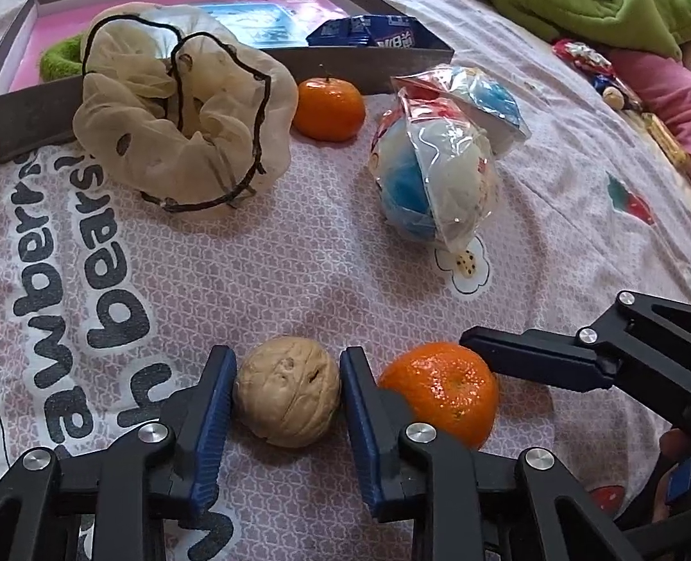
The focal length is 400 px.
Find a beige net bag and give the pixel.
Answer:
(183, 117)

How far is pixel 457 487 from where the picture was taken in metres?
0.067

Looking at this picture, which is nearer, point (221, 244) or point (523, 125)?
point (221, 244)

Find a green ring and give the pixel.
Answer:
(61,56)

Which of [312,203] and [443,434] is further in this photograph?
[312,203]

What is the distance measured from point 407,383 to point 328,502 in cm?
4.3

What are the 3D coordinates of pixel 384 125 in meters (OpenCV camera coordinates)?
(0.017, -0.063, 0.154)

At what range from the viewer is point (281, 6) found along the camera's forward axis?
0.299 metres

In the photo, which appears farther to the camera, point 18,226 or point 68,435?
point 18,226

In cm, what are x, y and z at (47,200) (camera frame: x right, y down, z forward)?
(-12.5, -3.3, 13.0)

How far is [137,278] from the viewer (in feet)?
0.407

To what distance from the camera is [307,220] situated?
0.155 m

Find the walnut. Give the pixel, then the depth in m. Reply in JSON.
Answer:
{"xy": [287, 391], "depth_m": 0.103}

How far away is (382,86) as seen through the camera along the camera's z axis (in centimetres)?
23.6

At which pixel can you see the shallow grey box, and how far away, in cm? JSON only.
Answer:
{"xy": [22, 117], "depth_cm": 13.1}

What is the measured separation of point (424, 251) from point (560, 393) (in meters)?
0.088

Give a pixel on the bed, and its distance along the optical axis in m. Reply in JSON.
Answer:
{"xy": [362, 277], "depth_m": 0.150}

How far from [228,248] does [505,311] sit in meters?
0.120

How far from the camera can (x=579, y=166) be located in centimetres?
25.6

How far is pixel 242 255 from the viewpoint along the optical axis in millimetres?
140

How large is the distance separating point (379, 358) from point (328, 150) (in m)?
0.103

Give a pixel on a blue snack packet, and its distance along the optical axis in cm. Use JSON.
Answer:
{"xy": [369, 31], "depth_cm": 20.7}

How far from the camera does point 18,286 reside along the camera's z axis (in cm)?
10.7
